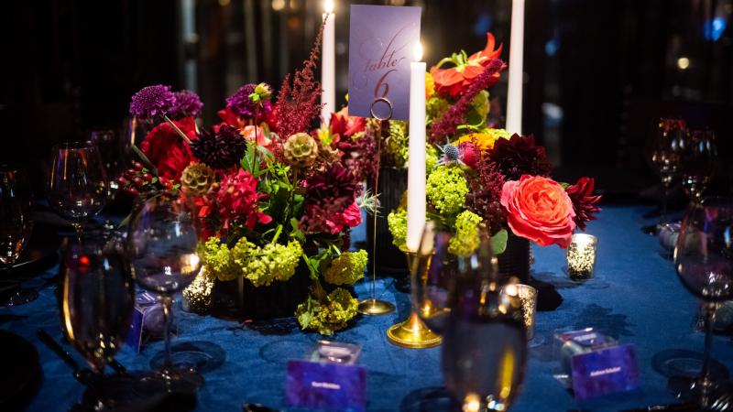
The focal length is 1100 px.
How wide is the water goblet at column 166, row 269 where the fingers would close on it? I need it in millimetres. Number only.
80
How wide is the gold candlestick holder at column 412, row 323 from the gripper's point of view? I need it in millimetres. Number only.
68
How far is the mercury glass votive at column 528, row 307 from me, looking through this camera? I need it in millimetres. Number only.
1392
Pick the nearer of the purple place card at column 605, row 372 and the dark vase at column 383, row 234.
purple place card
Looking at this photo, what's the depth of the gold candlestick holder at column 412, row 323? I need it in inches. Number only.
56.1
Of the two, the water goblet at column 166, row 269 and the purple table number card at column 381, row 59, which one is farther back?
purple table number card
